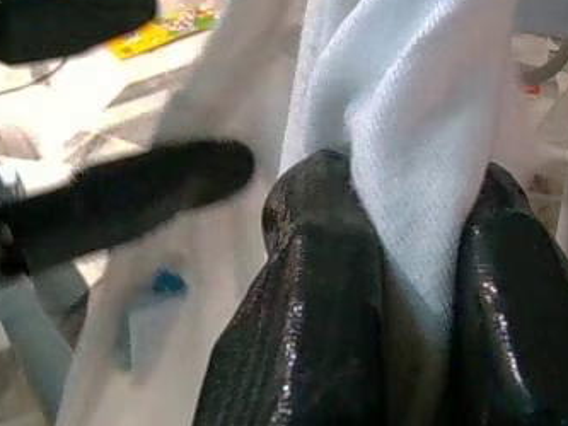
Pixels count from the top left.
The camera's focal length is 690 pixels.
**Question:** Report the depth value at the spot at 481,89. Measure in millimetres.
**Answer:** 75 mm from the camera.

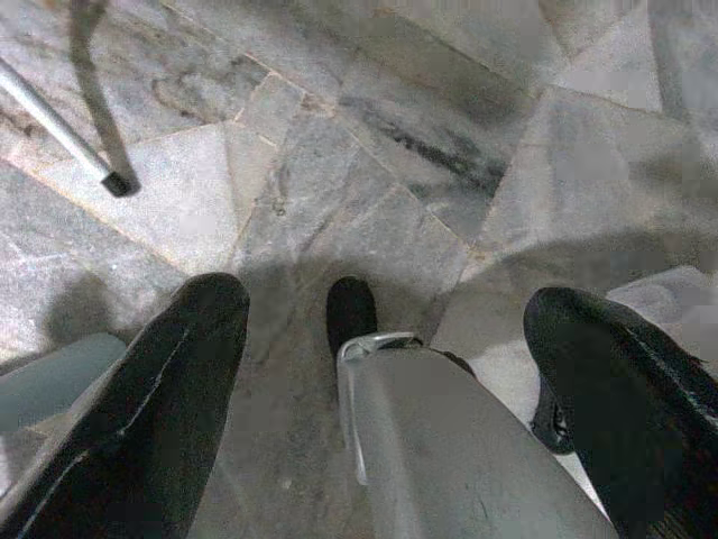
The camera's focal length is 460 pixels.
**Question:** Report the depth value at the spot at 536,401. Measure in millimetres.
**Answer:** 658 mm from the camera.

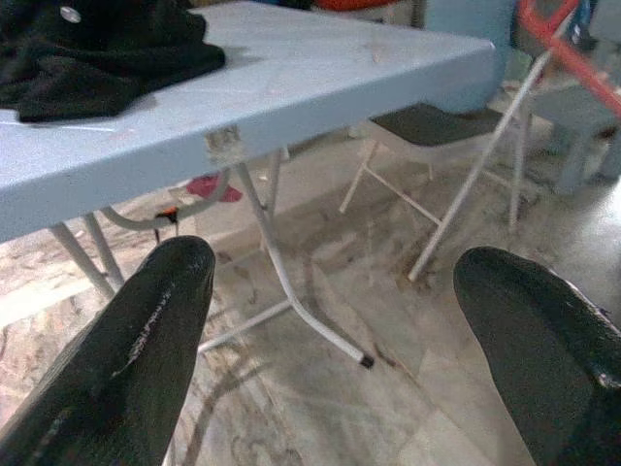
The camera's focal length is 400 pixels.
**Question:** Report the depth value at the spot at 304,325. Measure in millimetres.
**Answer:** 1060 mm from the camera.

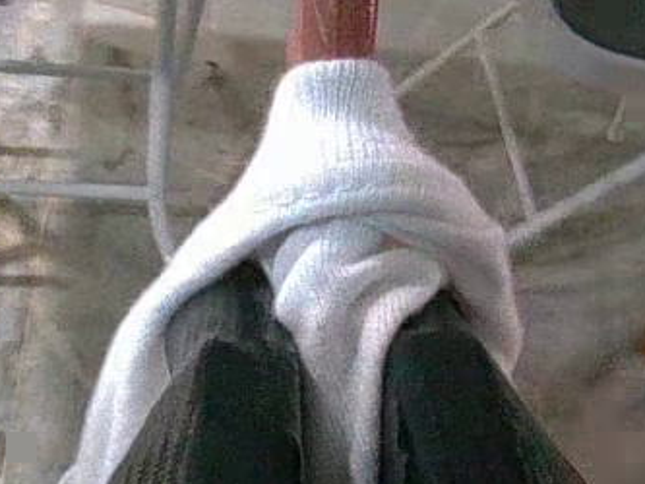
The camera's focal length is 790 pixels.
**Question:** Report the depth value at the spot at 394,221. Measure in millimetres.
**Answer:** 84 mm from the camera.

